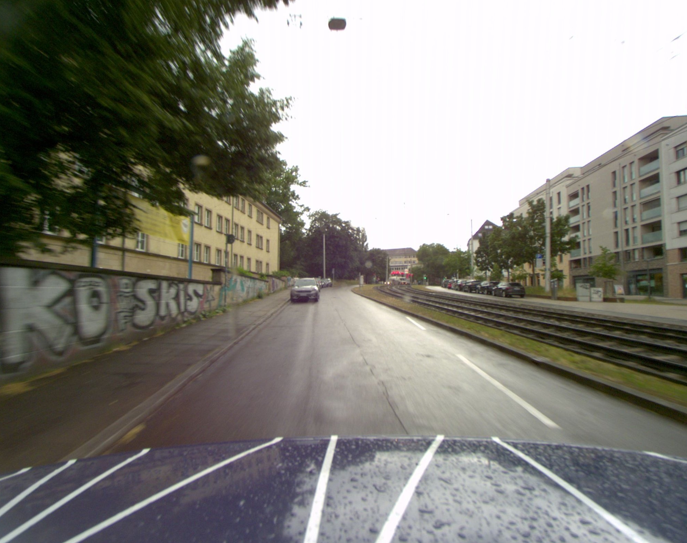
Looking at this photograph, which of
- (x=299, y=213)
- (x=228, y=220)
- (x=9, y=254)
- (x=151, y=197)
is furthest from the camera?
(x=299, y=213)

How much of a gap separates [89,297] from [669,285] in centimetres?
5250

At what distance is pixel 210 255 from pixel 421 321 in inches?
1082

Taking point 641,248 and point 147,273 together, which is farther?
point 641,248

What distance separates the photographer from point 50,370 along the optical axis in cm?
446

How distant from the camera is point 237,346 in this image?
750 cm

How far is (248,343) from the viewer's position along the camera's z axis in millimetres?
8061

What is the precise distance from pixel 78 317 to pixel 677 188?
52999 millimetres

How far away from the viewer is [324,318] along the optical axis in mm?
12726

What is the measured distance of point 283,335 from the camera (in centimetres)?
919

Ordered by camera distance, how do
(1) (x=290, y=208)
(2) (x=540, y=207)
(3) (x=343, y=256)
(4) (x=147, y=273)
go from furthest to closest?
(3) (x=343, y=256)
(1) (x=290, y=208)
(2) (x=540, y=207)
(4) (x=147, y=273)

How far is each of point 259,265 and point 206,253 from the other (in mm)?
14627

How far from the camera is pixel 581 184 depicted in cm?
5331

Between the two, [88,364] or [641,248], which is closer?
[88,364]

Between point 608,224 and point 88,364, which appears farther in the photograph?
point 608,224

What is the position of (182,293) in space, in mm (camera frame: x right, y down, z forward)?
(-4690, 653, 8963)

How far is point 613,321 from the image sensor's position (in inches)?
450

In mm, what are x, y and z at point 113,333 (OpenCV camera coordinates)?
(-4440, 1190, 5886)

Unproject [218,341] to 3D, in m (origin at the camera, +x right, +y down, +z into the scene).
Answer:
(-3.15, 1.74, 7.68)

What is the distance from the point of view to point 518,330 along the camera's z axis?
9093 millimetres

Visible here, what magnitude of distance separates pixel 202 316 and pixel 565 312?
1612cm

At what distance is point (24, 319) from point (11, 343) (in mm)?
343

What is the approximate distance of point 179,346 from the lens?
7049 millimetres
